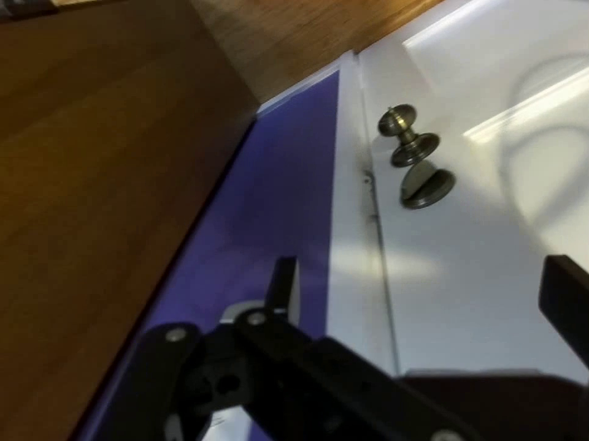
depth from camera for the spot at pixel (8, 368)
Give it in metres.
0.445 metres.
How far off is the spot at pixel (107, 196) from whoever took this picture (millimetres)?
675 millimetres.
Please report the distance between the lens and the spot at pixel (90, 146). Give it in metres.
0.702 metres.
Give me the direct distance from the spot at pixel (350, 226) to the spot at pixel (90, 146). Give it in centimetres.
44.5 centimetres.
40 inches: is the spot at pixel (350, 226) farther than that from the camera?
No.
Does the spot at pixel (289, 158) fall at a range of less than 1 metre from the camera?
Yes.
